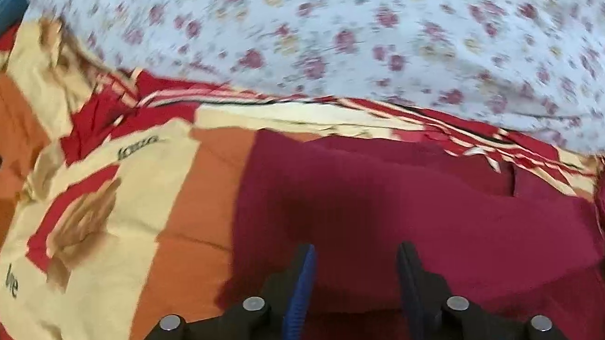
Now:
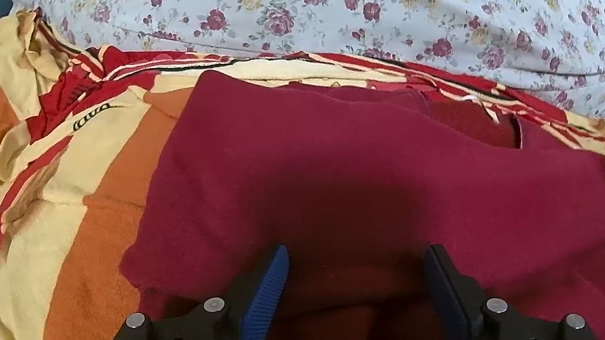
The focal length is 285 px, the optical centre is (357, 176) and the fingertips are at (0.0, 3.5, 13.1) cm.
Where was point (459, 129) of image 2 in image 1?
[464, 180]
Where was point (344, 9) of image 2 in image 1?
[372, 60]
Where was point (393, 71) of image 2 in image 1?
[412, 119]
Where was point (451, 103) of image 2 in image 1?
[460, 157]
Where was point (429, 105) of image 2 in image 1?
[442, 160]
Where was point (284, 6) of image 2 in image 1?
[318, 53]
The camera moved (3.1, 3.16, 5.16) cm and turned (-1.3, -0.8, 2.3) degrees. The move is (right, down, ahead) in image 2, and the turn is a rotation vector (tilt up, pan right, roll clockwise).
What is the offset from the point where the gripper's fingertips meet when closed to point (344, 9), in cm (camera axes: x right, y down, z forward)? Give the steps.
In image 1: (372, 60)
Lens distortion: too large to triangulate
Depth by eye ≈ 27.2 cm
Right of the camera ≈ -1.4 cm
Down from the camera ≈ -18.1 cm
From the fingertips = (right, down, depth) - fingertips = (-1.4, -18.1, 27.2) - (0.0, 3.5, 13.1) = (-1.4, -21.6, 14.1) cm
Is that point where the fingertips would close? no
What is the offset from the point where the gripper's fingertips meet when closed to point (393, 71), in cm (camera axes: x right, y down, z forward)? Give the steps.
In image 1: (412, 119)
Lens distortion: too large to triangulate
Depth by eye ≈ 28.7 cm
Right of the camera ≈ 3.9 cm
Down from the camera ≈ -11.1 cm
From the fingertips = (right, down, depth) - fingertips = (3.9, -11.1, 28.7) - (0.0, 3.5, 13.1) = (3.9, -14.6, 15.6) cm
Is that point where the fingertips would close? no
